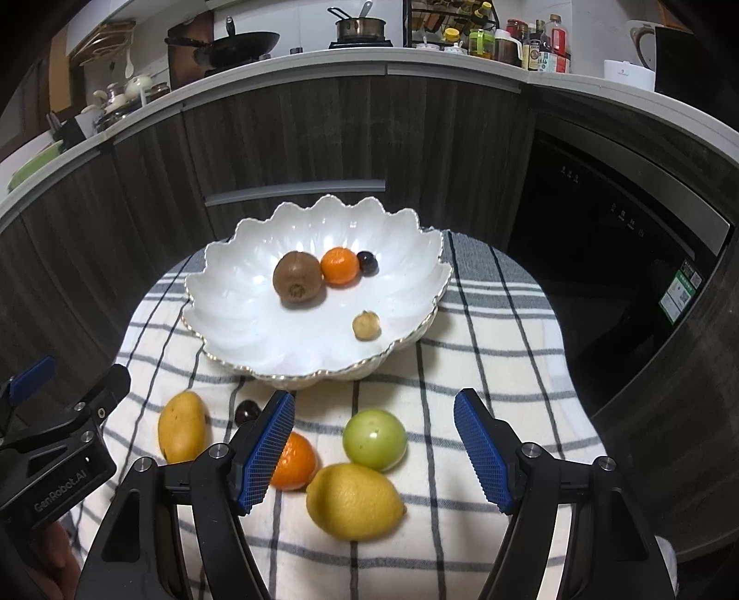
Compared with point (x=511, y=319), point (x=578, y=126) is farther from the lens by 59 millimetres.
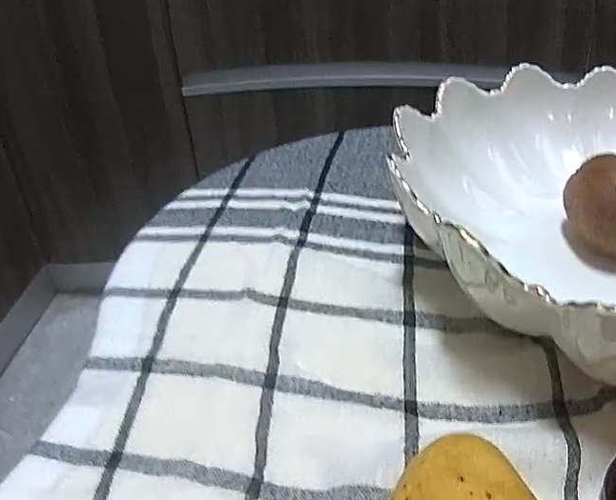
Compared with point (x=441, y=147), point (x=324, y=151) is farther from the lens by 121 millimetres.
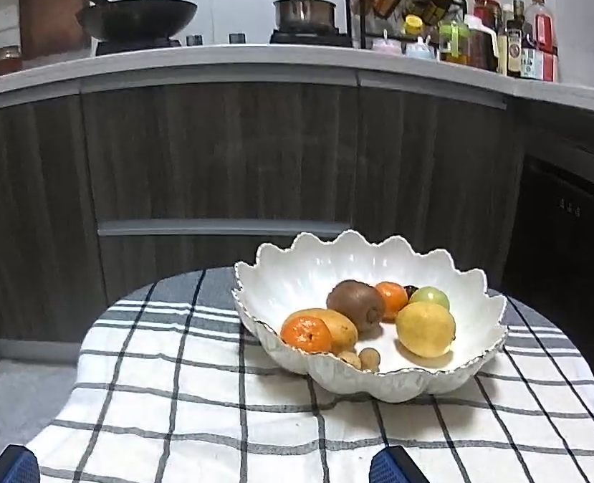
Compared with point (x=192, y=377), point (x=475, y=207) is farther from the lens by 612 millimetres.
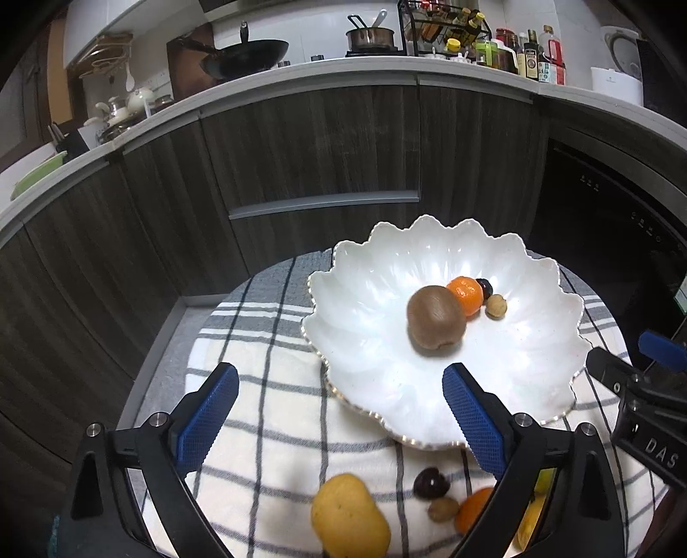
Compared with point (x=521, y=334), point (x=394, y=217) is farther from the lens by 507 millimetres.
